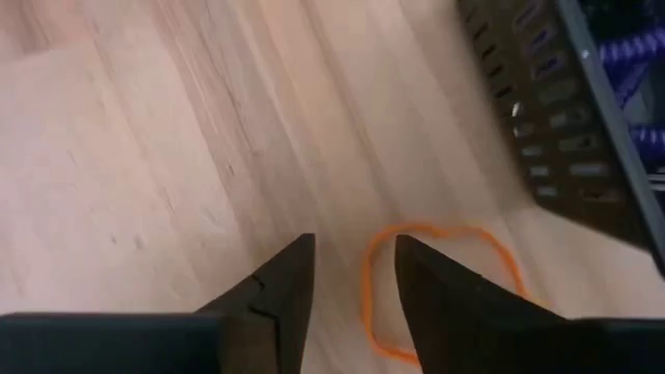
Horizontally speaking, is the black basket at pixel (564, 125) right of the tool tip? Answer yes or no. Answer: Yes
